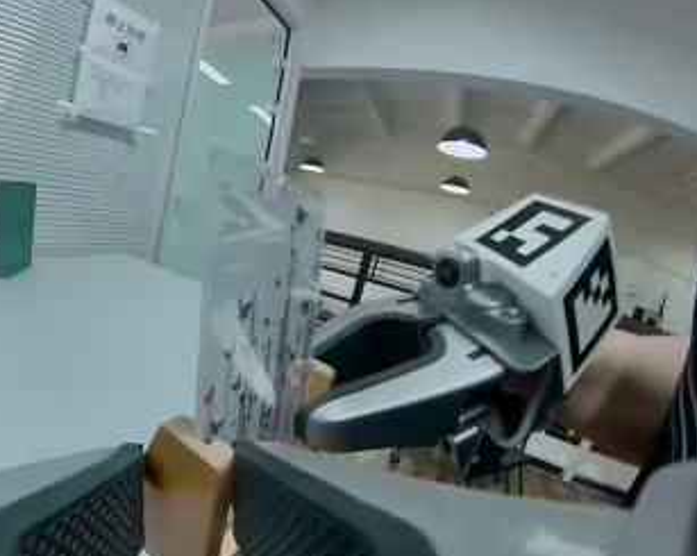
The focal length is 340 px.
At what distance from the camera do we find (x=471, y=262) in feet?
0.701

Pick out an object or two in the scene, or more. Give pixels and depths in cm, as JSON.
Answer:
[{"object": "card", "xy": [14, 228], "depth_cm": 56.0}]

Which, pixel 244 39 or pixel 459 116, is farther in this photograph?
pixel 459 116

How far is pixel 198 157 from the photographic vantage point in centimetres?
150.5

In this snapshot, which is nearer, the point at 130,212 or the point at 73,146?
the point at 73,146

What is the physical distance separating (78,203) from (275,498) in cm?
124.4

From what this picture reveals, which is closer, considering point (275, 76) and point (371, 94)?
point (275, 76)

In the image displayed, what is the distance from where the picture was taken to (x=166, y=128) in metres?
1.239

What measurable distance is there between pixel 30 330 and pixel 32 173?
2.192ft

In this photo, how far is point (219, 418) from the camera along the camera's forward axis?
10.1 centimetres

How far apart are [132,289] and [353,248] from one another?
1714 millimetres

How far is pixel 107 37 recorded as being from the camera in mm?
834

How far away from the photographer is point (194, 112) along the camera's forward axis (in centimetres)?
139.4

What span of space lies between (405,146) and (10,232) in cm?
566.5

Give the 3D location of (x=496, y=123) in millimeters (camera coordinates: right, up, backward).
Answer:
(2245, 2145, -5036)

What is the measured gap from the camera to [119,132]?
3.309ft

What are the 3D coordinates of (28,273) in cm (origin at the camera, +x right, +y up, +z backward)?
(-80.7, 1.1, -62.0)

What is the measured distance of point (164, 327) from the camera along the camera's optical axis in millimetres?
635
